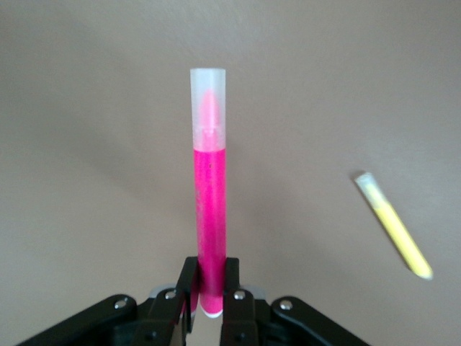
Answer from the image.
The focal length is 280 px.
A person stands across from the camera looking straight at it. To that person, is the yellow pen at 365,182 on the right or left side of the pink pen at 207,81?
left

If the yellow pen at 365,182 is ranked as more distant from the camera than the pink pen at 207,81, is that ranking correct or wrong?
correct

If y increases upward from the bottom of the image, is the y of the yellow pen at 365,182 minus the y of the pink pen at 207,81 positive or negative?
negative

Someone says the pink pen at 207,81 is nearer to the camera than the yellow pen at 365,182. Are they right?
yes

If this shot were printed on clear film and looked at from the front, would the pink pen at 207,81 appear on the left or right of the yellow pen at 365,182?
left

